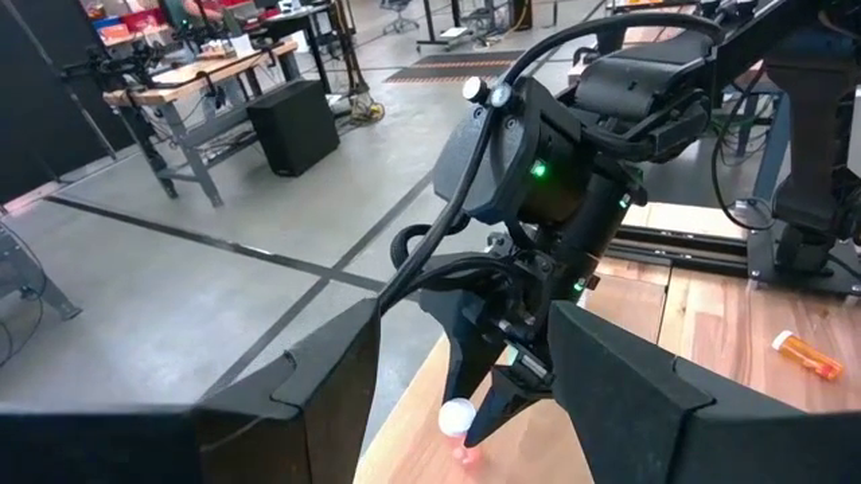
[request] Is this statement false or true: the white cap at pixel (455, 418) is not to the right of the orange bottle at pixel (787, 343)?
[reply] true
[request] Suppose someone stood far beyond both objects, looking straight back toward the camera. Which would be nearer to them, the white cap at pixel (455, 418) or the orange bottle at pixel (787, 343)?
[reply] the orange bottle
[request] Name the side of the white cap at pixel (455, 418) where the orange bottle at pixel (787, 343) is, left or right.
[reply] right
